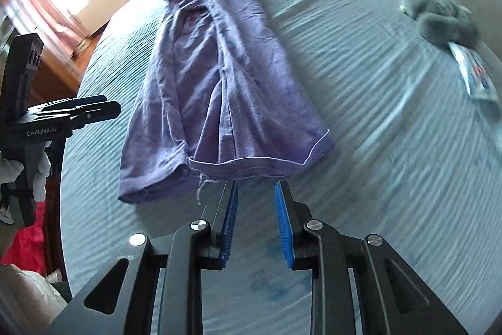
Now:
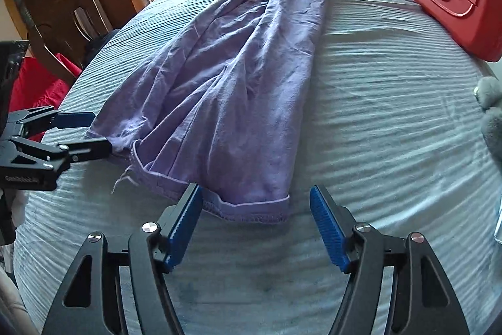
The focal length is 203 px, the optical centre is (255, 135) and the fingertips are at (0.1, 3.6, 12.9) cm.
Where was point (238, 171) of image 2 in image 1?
[287, 131]
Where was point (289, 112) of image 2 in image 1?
[291, 79]
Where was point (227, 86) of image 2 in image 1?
[240, 82]
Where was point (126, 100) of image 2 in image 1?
[141, 139]
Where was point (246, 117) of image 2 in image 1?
[266, 97]
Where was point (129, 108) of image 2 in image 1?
[150, 144]
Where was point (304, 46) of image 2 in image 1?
[266, 33]
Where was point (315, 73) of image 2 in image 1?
[286, 49]
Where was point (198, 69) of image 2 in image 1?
[190, 87]
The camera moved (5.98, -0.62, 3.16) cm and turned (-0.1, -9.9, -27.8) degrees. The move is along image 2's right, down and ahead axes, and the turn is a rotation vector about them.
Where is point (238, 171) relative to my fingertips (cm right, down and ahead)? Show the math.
Match in image 1: (287, 131)
Lens distortion: small
Corrected for the turn = (287, 131) rotated by (0.1, 9.9, 27.8) degrees = (321, 155)
Disparity in x = 321 - 238 = 83 px
Pixels from centre = 321 - 255 = 66 px
Depth = (focal length * move right - pixels from centre * move ahead) / disparity = (203 * 5.98 - 66 * 3.16) / 83 = (1213.94 - 208.56) / 83 = 1005.38 / 83 = 12.1 cm
Right of the camera = (x - centre x) * depth / focal length = (238 - 255) * 12.1 / 203 = -1.0 cm
Down from the camera = (y - centre y) * depth / focal length = (171 - 135) * 12.1 / 203 = 2.1 cm
Offset = (right, down, depth) - fingertips = (-1.0, 2.1, 12.1) - (0.1, 3.6, 12.9) = (-1.1, -1.5, -0.8) cm
Would closing now pinch that exact spot? maybe
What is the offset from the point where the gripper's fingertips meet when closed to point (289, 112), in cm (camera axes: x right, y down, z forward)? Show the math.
Match in image 1: (291, 79)
Lens distortion: small
Corrected for the turn = (291, 79) rotated by (0.1, 9.9, 27.8) degrees = (351, 109)
Disparity in x = 351 - 289 = 62 px
Pixels from centre = 351 - 255 = 96 px
Depth = (focal length * move right - pixels from centre * move ahead) / disparity = (203 * 5.98 - 96 * 3.16) / 62 = (1213.94 - 303.36) / 62 = 910.58 / 62 = 14.7 cm
Right of the camera = (x - centre x) * depth / focal length = (289 - 255) * 14.7 / 203 = 2.5 cm
Down from the camera = (y - centre y) * depth / focal length = (112 - 135) * 14.7 / 203 = -1.7 cm
Offset = (right, down, depth) - fingertips = (2.5, -1.7, 14.7) - (0.1, 3.6, 12.9) = (2.4, -5.3, 1.8) cm
Would closing now pinch that exact spot? no
